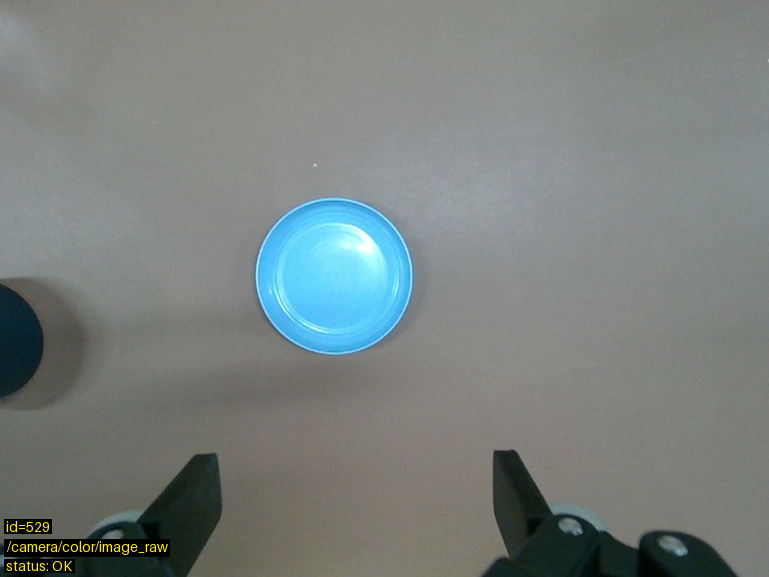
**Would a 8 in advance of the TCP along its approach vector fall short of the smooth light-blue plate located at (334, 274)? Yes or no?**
Yes

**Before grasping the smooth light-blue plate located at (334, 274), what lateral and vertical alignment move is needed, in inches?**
left 2.1 / up 1.1

